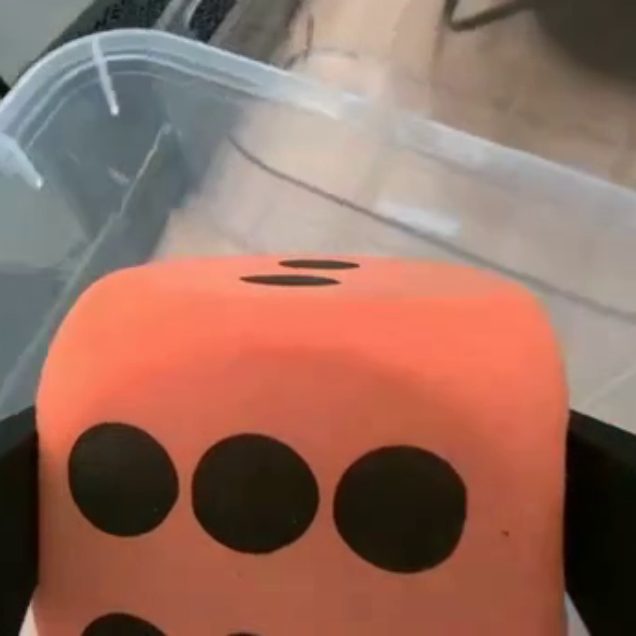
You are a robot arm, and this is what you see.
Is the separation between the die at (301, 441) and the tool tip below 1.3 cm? no
